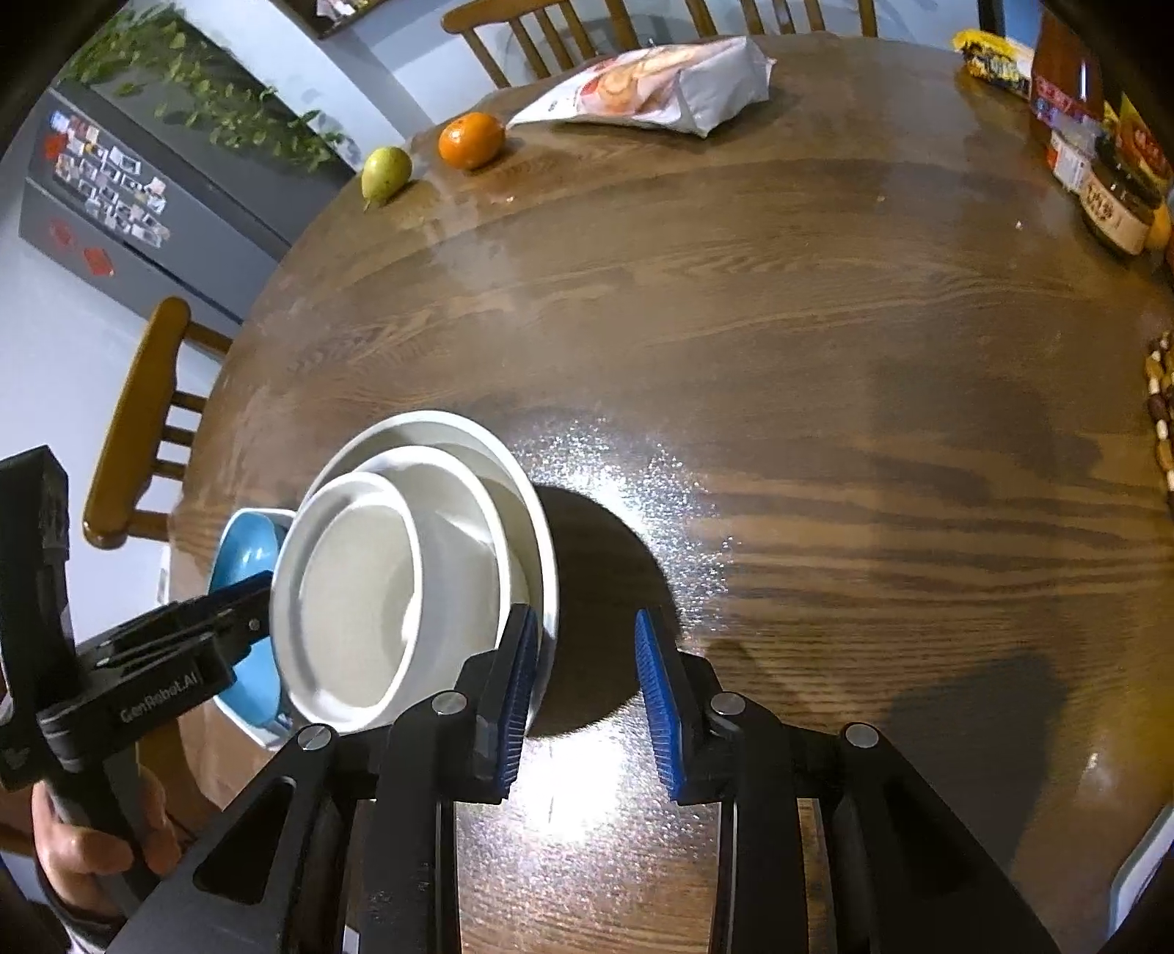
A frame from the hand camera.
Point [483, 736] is 9.7 cm above the table.
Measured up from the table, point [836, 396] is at 0.0 cm.
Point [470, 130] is 4.3 cm above the table.
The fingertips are 4.1 cm off the table.
